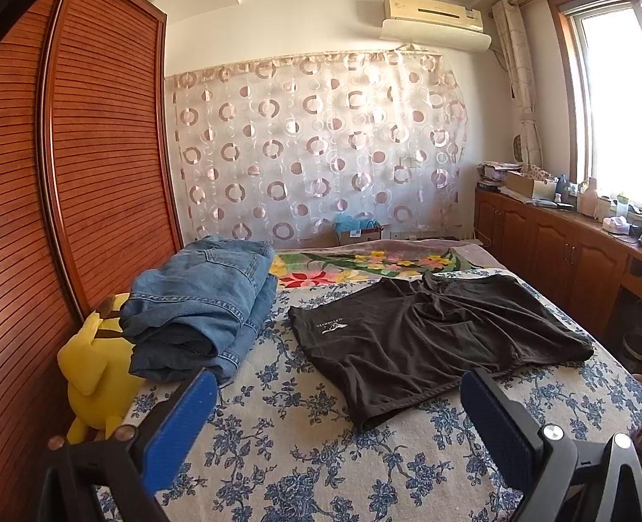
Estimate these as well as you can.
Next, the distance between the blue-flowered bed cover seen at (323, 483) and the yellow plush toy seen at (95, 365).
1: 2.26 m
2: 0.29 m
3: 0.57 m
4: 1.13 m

3

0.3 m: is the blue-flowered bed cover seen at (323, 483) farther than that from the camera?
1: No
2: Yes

1

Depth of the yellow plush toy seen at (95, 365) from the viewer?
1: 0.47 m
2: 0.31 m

1

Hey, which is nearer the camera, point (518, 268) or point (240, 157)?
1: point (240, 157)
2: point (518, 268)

2

